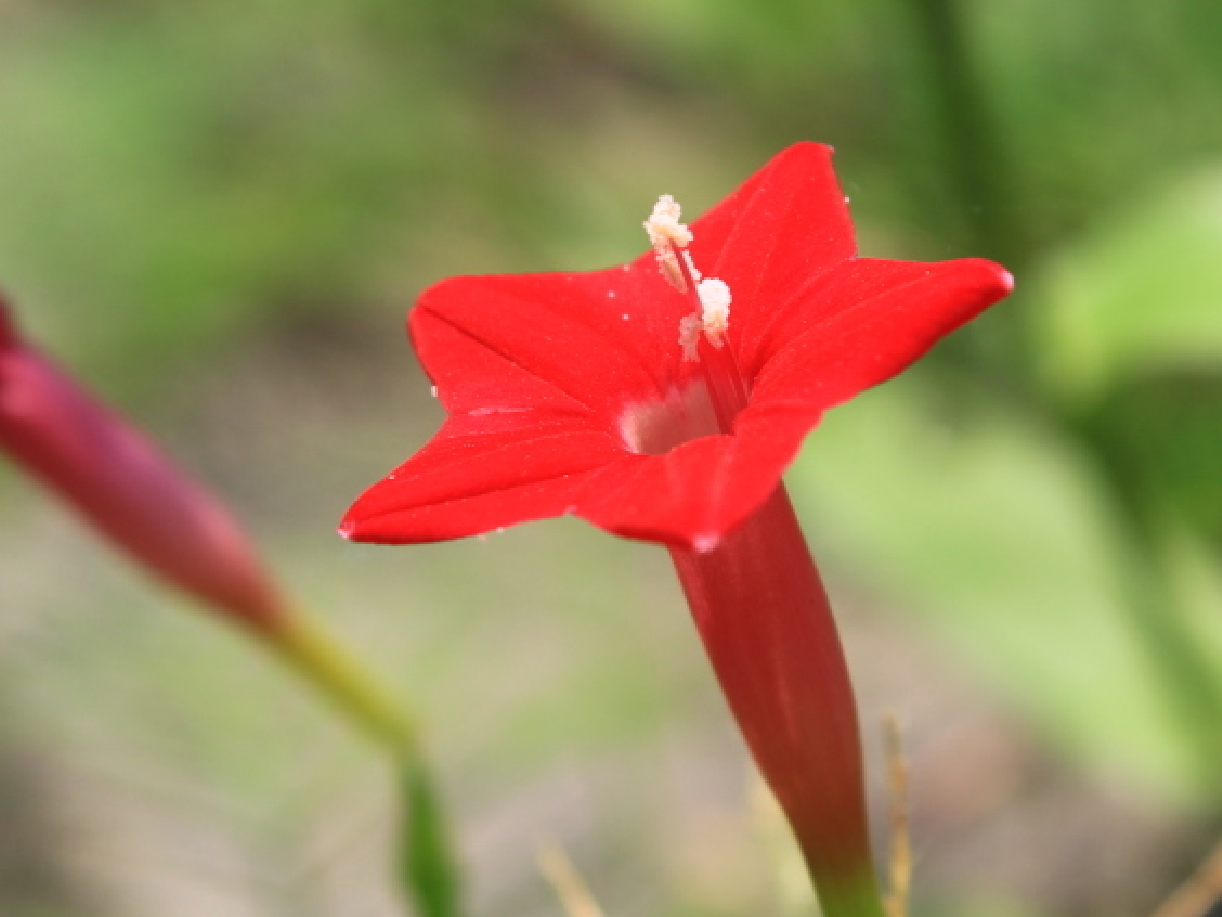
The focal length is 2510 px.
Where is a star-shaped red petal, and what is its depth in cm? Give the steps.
Position in the image: (642, 389)
Opposite edges: (341, 527), (986, 261)
Size in the image = √((986 − 341)² + (527 − 261)²) = 698 px
Real size ≈ 2.2 cm
Distance from the camera = focal length × real size ÷ size in the image = 2510 × 2.2 ÷ 698 = 7.9 cm
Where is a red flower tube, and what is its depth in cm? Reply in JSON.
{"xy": [81, 449], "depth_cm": 9.4}
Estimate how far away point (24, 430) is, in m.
0.093
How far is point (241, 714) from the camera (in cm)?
13.5
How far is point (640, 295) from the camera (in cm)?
8.3
